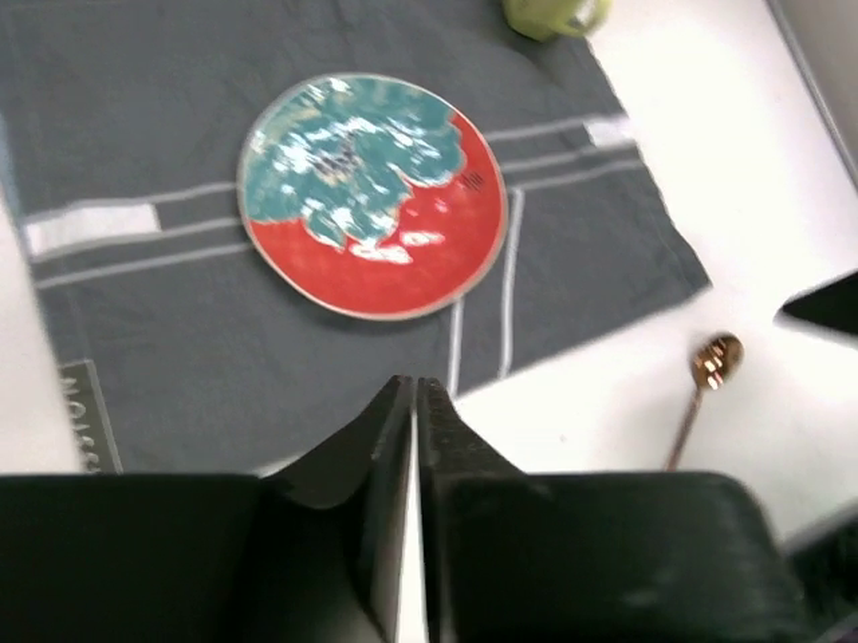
Is the placemat located at column 201, row 367 on the left or right of the gripper as seen in the photo?
left

Would a 30 centimetres advance of the TCP along its approach vector fall short of the placemat located at column 201, row 367? (yes/no)
no

